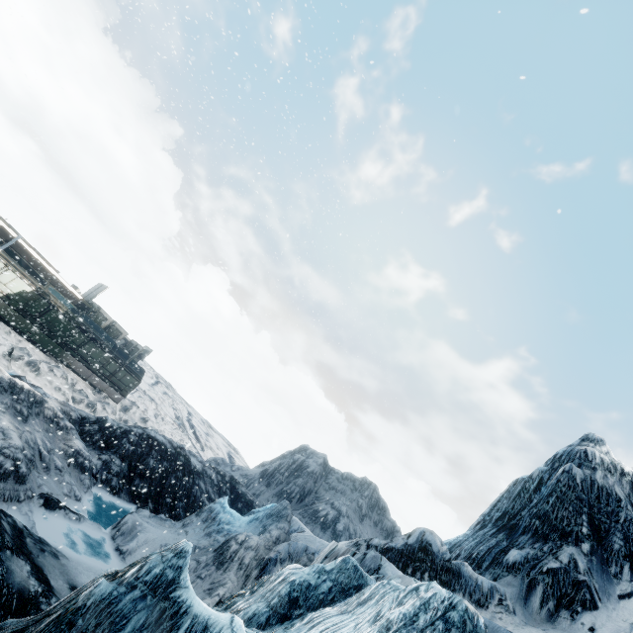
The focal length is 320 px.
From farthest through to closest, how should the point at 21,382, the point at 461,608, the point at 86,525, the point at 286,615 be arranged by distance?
the point at 21,382, the point at 86,525, the point at 286,615, the point at 461,608

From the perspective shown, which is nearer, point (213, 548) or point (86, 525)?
point (86, 525)

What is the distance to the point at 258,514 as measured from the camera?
582 inches

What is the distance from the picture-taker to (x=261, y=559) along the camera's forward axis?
1175 cm

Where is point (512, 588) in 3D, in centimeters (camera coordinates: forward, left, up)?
(1337, -829, -1151)

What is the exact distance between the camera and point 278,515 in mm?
14469

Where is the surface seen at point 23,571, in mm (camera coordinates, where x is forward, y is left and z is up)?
(6297, 5834, -5067)

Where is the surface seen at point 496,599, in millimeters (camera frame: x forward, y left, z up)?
(12648, -7174, -11324)

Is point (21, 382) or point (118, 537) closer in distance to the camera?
point (118, 537)

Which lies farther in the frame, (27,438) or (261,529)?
(261,529)

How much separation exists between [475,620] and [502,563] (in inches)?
577

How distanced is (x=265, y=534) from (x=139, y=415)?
79.8ft

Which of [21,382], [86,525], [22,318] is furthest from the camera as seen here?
[22,318]

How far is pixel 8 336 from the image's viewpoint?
2086 cm

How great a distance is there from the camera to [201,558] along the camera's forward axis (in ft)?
38.5

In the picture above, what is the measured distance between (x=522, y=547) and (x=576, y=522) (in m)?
2.94

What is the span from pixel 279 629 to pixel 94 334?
27.3 metres

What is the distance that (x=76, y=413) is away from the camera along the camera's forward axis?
54.6 feet

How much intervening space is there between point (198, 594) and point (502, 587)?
12297mm

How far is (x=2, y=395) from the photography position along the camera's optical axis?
442 inches

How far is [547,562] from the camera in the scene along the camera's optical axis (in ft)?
46.1

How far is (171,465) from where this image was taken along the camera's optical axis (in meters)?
19.7

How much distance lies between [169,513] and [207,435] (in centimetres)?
4026
